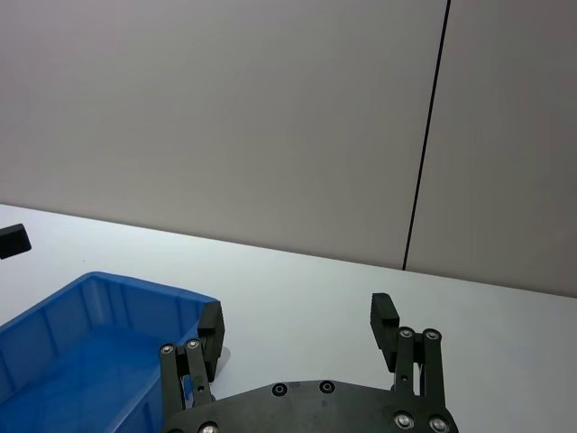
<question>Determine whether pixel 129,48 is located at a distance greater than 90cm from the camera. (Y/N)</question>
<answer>N.</answer>
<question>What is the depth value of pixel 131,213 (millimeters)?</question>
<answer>709mm.</answer>
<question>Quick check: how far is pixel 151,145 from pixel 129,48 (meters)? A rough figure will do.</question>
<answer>0.16m.</answer>
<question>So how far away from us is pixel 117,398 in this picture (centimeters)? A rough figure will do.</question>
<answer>34cm.</answer>
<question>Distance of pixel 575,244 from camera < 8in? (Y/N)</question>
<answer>N.</answer>
